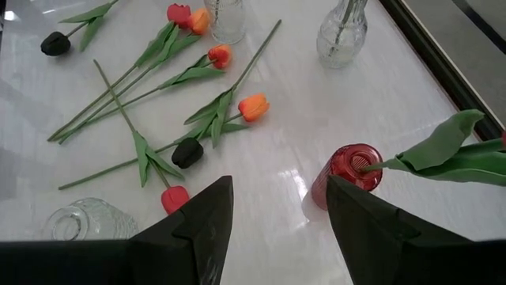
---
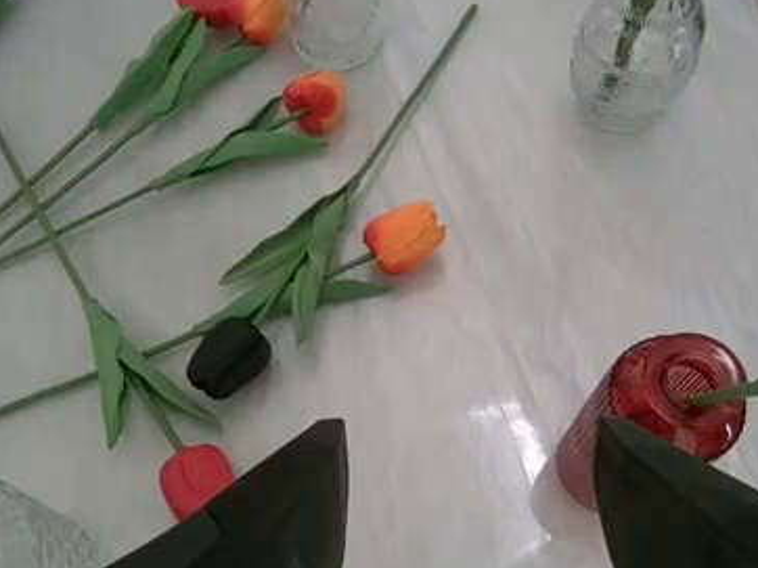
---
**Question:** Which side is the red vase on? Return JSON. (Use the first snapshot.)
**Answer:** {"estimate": "right"}

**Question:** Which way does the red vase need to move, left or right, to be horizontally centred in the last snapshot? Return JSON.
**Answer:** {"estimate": "left"}

